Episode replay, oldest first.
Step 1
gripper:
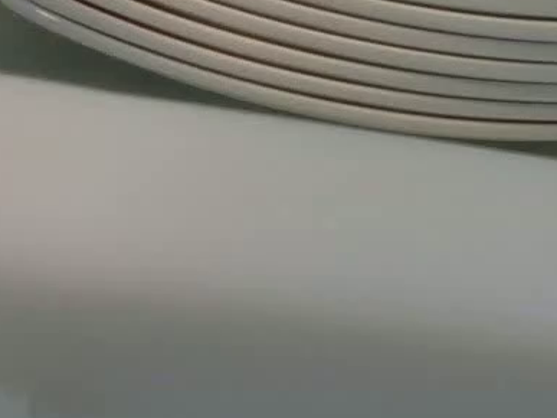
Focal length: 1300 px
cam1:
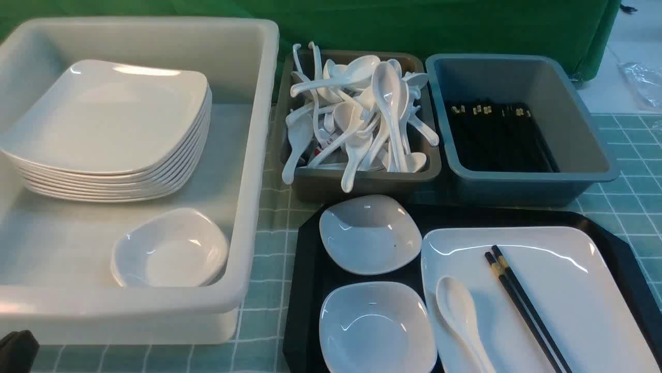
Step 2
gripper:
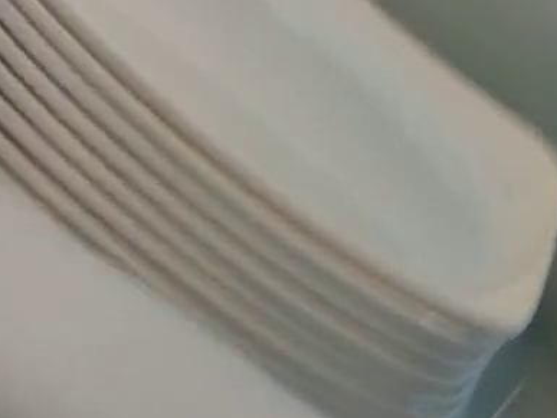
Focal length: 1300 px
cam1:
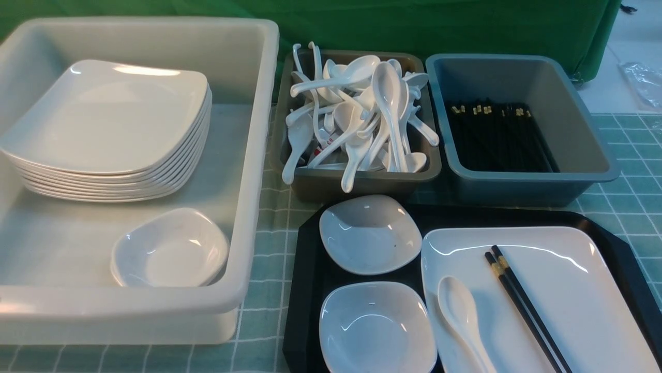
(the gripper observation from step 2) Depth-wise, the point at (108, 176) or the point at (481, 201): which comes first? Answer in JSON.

{"answer": "point at (108, 176)"}

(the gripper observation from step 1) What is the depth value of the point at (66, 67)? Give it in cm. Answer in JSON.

{"answer_cm": 43}

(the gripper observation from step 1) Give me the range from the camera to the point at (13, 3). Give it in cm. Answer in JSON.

{"answer_cm": 40}

